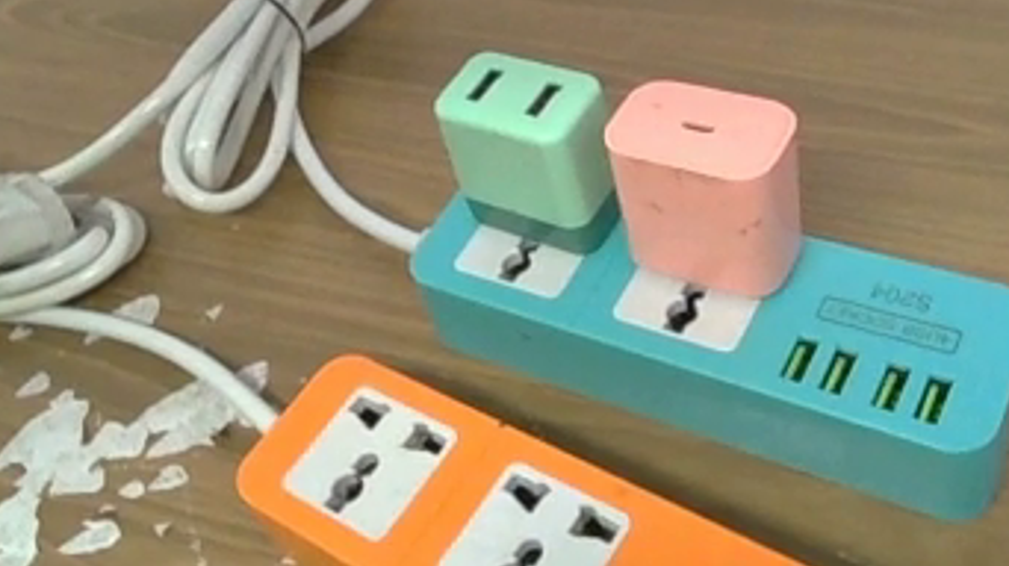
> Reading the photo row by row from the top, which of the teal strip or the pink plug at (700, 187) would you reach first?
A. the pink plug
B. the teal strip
A
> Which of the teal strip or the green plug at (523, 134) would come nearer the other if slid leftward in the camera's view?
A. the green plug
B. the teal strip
B
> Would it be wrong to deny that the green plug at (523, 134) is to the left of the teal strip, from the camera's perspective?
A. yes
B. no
A
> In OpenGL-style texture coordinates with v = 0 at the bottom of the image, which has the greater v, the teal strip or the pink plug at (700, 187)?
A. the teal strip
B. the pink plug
B
